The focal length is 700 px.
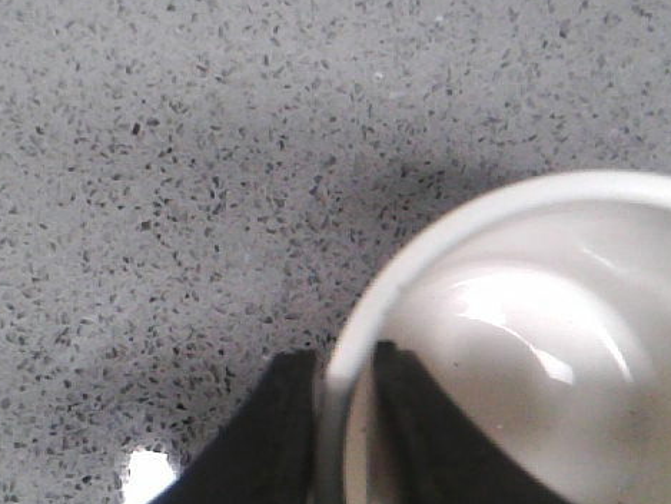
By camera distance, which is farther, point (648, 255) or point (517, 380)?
point (517, 380)

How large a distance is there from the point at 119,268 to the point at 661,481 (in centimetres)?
14.9

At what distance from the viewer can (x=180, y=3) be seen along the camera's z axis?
8.22 inches

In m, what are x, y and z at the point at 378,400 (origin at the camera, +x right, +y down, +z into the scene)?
(0.006, 0.022, 0.106)

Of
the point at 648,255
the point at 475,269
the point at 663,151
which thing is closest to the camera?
the point at 648,255

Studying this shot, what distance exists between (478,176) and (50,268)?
124 mm

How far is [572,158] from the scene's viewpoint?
0.20m

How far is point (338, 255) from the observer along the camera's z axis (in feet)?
0.65

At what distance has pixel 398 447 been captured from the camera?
0.300ft

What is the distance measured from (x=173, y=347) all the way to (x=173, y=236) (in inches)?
1.21

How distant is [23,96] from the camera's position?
20.6cm

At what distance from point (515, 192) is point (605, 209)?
2.1 cm

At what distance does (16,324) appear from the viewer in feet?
0.65

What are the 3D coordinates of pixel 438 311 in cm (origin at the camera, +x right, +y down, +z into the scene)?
(2.7, 1.6, 18.4)

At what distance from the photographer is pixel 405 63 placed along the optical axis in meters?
0.21

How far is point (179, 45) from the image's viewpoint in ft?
0.68

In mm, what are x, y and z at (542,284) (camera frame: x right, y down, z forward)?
(52, 8, 176)

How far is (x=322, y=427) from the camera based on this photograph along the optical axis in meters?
0.11

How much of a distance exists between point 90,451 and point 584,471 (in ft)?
0.42

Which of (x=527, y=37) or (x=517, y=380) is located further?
(x=527, y=37)

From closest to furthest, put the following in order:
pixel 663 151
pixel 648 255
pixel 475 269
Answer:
pixel 648 255
pixel 475 269
pixel 663 151

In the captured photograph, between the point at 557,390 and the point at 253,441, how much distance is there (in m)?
0.12

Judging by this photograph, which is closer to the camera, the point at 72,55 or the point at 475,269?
the point at 475,269
